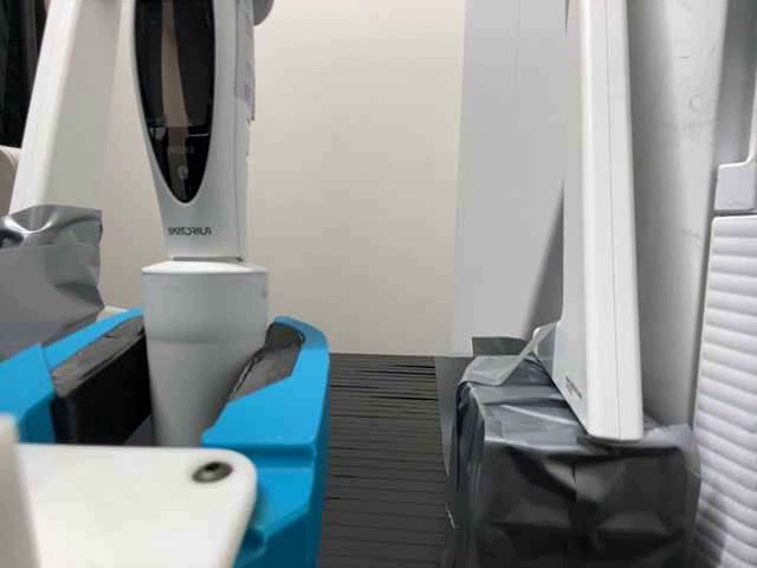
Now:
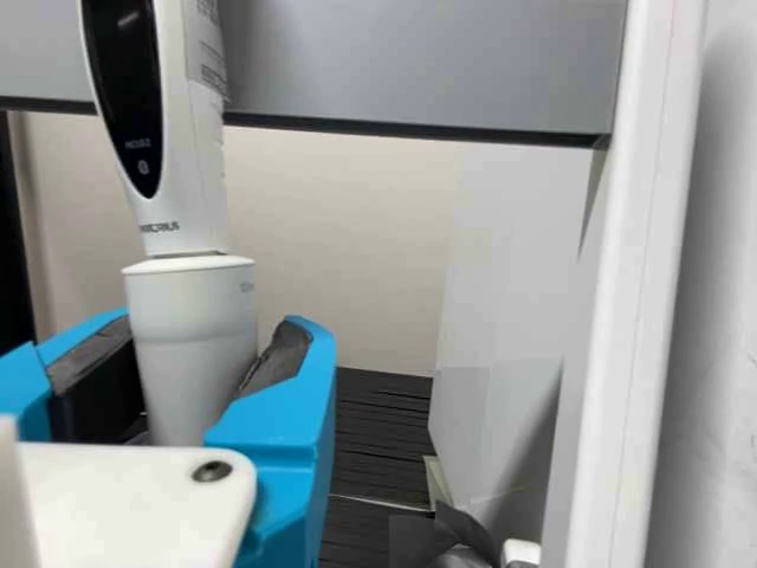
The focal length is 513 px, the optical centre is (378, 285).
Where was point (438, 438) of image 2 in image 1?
hidden
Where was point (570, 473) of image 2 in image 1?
[578, 134]
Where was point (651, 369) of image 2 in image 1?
[619, 54]
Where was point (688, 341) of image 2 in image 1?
[644, 84]
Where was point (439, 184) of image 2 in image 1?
[433, 188]
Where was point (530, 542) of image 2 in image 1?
[554, 320]
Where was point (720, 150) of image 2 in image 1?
out of view
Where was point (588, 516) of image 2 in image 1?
[593, 148]
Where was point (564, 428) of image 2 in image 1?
[571, 124]
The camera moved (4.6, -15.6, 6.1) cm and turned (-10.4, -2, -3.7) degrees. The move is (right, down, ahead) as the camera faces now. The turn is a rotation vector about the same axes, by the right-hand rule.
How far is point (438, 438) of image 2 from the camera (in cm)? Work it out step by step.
Match in image 1: hidden, so can't triangulate
Depth: about 47.8 cm
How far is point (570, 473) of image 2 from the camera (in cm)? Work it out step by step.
Match in image 1: (578, 134)
Lens distortion: small
Without the rotation = (578, 134) rotated by (10.4, 2, 3.7) degrees = (628, 38)
Shift in y = 38 - 473 = -435 px
Pixels from centre = 38 - 285 = -247 px
Depth = (focal length * move down - pixels from centre * move ahead) / shift = (513 * (-15.6) - (-247) * 6.1) / (-435) = (-8002.8 - (-1506.7)) / (-435) = -6496.1 / (-435) = 14.9 cm
